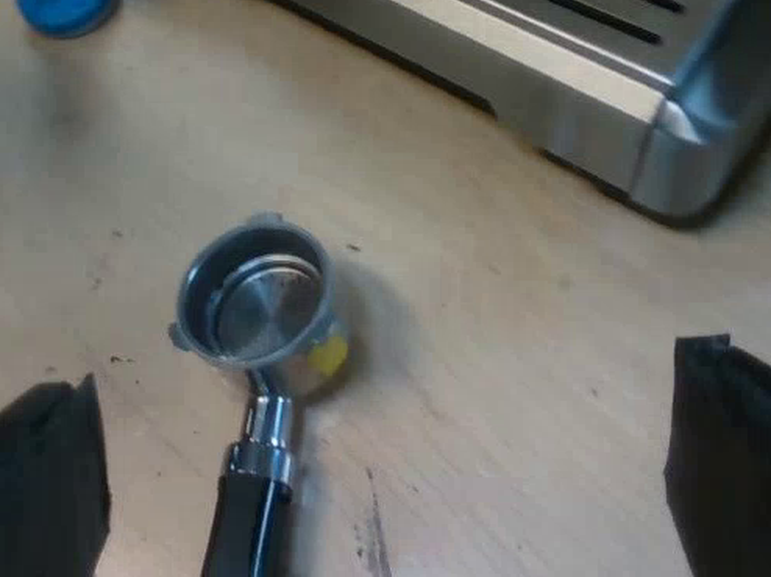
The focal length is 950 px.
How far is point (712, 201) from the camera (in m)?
0.37
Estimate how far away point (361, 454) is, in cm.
34.5
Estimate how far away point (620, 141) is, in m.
0.34
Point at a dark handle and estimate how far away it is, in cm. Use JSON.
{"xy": [252, 502], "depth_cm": 31.8}
